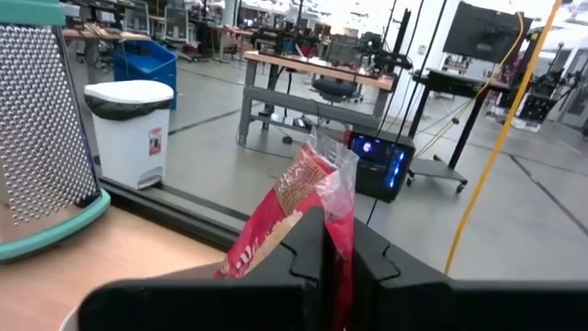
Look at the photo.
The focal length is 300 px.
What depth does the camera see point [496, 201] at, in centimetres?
Roughly 266.7 cm.

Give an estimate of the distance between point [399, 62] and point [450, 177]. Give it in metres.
Approximately 1.120 m.

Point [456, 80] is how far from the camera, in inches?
Somewhere near 94.0 in.

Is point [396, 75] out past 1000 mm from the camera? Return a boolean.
True

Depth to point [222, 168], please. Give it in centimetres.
228.1 cm, roughly.

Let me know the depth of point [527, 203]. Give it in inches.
Somewhere near 109.3 in.

